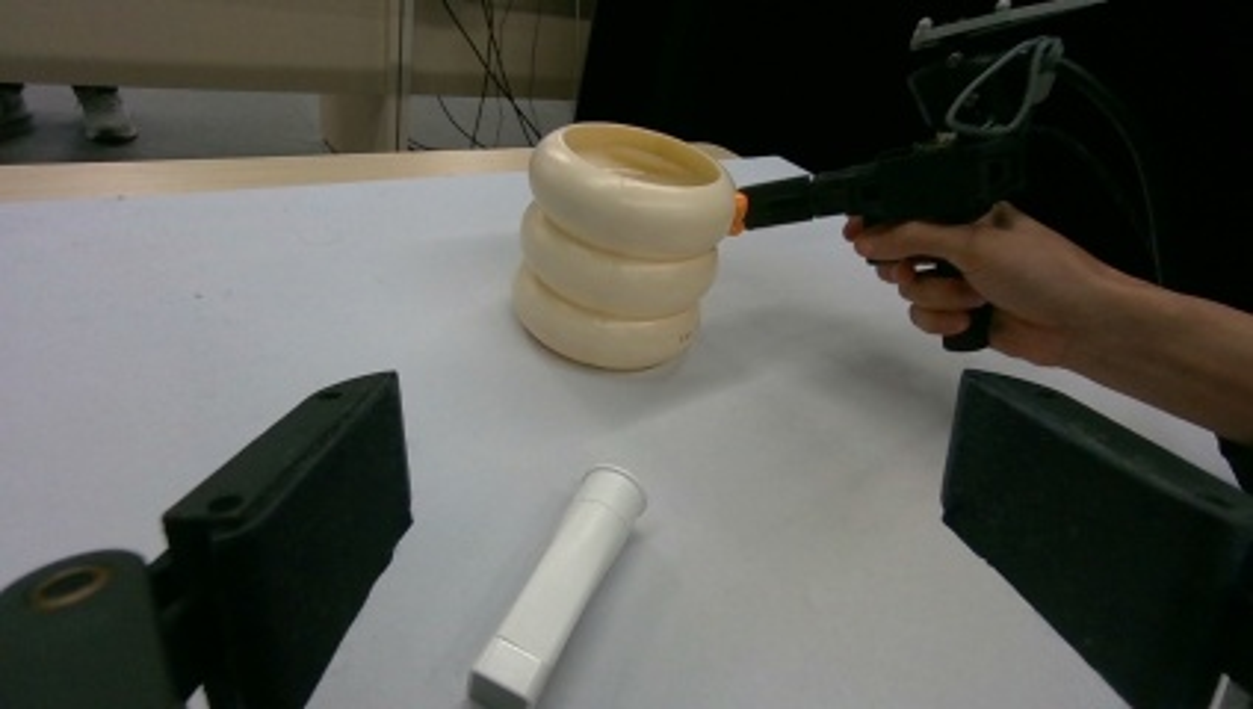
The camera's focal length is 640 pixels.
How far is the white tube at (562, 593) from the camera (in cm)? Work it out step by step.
True size: about 1.9 cm
Edges: (532, 577), (584, 606)
Size in the image = sqrt((584 - 532)^2 + (606 - 577)^2) = 60 px
Distance from the camera = focal length * true size / size in the image = 640 * 1.9 / 60 = 20.3 cm
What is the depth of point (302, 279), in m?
0.336
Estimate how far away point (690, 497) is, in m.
0.275
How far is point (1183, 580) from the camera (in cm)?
6.3
